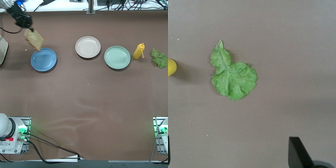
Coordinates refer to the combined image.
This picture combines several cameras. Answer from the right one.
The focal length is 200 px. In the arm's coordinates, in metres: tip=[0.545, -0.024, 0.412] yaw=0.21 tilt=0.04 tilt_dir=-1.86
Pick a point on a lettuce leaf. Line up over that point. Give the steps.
Lettuce leaf: at (231, 76)
Where the gripper would land: (241, 67)
Offset right in the image ≈ -0.029 m
Offset up in the image ≈ -0.027 m
Image right, in the arm's axes = (cos(yaw), sin(yaw)) = (cos(0.21), sin(0.21)) = (0.978, 0.208)
Image up, in the arm's axes = (-sin(yaw), cos(yaw)) = (-0.208, 0.978)
Move = offset right · image right + offset up · image up = -0.029 · (0.978, 0.208) + (-0.027) · (-0.208, 0.978) = (-0.023, -0.032) m
Goal = tip + move = (0.545, -0.024) + (-0.023, -0.032) = (0.522, -0.056) m
Distance to move = √((-0.023)² + (-0.032)²) = 0.039 m
Already lined up (within 0.02 m)? 0.039 ≥ 0.02, so no
